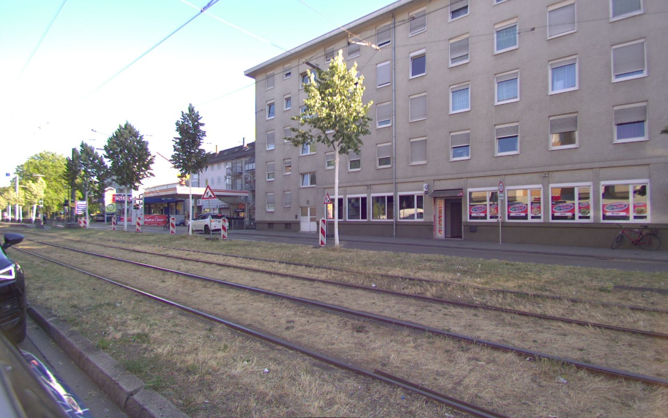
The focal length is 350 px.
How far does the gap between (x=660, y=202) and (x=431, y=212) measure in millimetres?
10127

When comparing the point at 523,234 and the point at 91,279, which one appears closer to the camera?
the point at 91,279

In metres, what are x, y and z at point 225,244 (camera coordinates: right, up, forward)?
(-4.94, -1.71, 16.63)

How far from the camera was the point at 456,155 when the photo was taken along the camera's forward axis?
24067 mm

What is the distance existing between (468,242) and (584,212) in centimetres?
542

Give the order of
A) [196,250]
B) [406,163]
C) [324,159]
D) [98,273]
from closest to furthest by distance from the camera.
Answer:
1. [98,273]
2. [196,250]
3. [406,163]
4. [324,159]

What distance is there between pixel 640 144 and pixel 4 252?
67.8 feet

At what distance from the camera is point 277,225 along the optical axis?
3046 centimetres

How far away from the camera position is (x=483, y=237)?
755 inches

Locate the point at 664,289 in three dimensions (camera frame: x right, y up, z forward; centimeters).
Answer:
(592, -140, 613)

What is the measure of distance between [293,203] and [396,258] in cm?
1921

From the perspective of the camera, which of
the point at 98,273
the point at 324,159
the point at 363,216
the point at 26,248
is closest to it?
the point at 98,273

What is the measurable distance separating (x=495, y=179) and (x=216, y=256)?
14.9 m

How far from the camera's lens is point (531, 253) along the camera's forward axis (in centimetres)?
1484

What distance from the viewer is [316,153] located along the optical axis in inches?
1078

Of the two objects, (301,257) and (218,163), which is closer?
(301,257)

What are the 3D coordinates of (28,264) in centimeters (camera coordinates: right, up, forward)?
(-867, -160, 1000)

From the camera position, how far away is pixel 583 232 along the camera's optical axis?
53.3ft

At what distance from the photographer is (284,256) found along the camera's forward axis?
39.0ft

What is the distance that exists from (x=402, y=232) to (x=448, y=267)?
44.9ft

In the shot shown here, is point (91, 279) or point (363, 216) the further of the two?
point (363, 216)

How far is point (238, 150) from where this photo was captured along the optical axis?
66243 millimetres

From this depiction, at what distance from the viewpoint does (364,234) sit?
79.9ft
